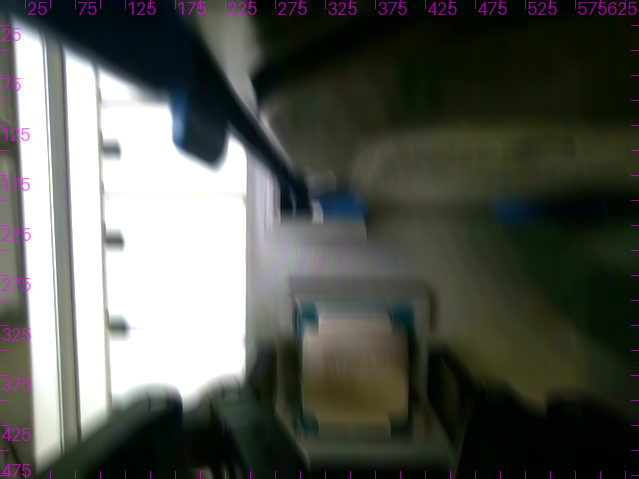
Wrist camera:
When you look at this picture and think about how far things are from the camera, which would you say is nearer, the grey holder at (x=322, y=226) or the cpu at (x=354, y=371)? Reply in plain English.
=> The grey holder sits closer.
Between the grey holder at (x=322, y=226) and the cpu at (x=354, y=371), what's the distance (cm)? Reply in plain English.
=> I get 6.2cm.
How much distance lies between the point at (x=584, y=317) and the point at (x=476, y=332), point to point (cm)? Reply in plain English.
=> Somewhere around 4.5cm.
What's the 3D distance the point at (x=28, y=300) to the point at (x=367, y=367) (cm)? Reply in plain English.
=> Around 15.5cm, point to point.
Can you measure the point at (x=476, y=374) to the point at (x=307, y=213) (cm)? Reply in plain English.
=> They're about 9.9cm apart.
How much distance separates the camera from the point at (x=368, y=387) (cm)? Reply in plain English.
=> 15.3cm from the camera.
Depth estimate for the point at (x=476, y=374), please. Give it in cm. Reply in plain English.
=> About 16.5cm from the camera.
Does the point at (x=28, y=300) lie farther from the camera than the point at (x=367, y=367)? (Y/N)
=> Y
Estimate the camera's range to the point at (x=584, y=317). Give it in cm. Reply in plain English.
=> Estimated at 16.1cm.
